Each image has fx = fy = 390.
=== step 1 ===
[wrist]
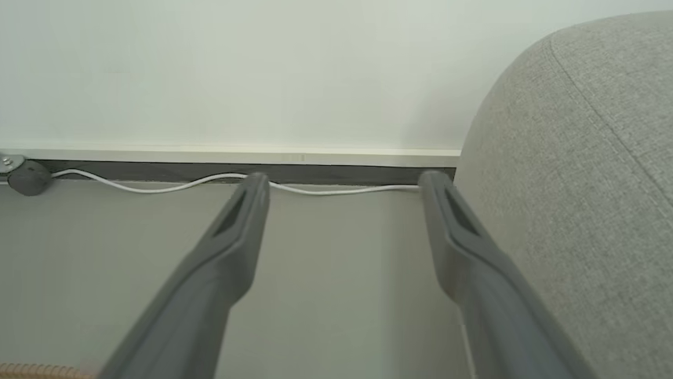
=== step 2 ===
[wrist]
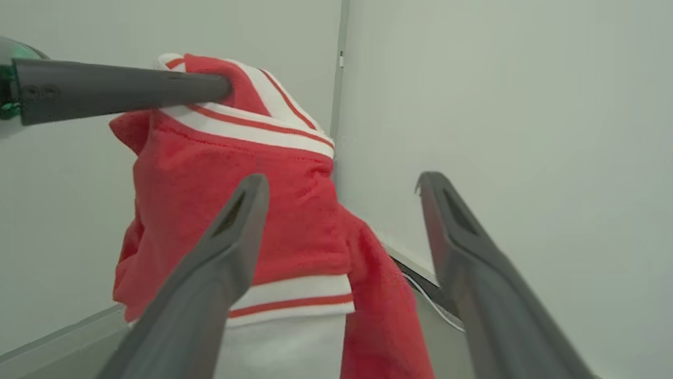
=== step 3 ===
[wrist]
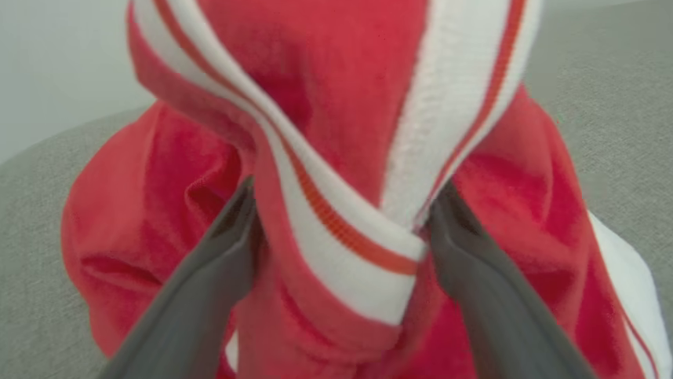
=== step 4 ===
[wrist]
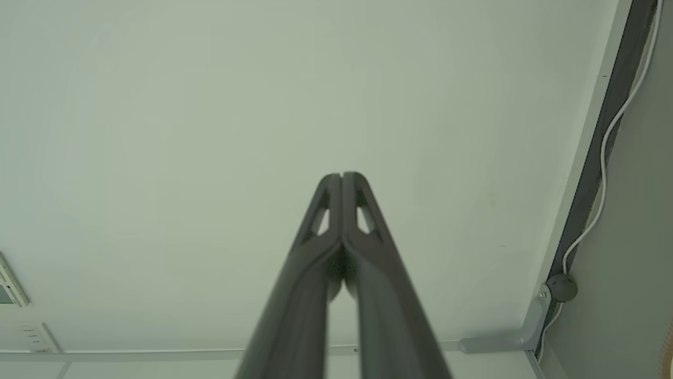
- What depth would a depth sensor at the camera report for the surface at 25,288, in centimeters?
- 82.0 cm
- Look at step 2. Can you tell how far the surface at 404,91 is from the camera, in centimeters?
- 71.0 cm
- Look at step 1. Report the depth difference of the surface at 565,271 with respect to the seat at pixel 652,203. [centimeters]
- 2.4 cm
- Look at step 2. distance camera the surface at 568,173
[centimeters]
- 55.4 cm
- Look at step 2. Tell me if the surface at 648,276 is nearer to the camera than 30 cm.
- no
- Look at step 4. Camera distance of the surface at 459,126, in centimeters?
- 65.0 cm
